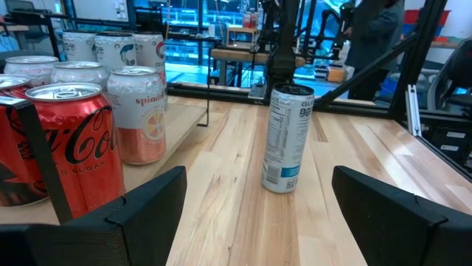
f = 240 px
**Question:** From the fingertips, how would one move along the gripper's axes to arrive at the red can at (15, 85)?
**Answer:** left: 20.2 centimetres; up: 2.6 centimetres; forward: 10.9 centimetres

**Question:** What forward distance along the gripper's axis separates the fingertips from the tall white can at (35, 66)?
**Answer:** 20.2 centimetres

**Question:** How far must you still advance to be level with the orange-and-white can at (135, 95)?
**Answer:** 18.3 centimetres

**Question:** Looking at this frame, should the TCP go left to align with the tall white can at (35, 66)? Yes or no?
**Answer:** yes

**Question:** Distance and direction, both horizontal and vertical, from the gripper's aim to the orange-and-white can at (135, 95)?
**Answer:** left: 13.2 centimetres; up: 0.4 centimetres

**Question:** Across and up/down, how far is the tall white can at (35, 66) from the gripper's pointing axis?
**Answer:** left: 25.8 centimetres; up: 3.6 centimetres

